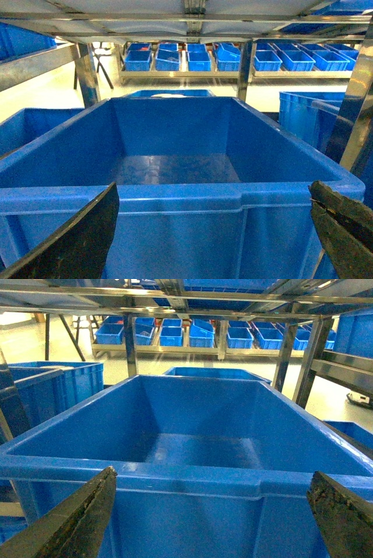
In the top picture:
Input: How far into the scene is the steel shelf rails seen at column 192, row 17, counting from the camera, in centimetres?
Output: 45.0
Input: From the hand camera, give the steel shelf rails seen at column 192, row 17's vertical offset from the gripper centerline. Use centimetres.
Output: up: 5.2
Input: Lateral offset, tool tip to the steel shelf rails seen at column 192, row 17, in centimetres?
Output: left: 0.6
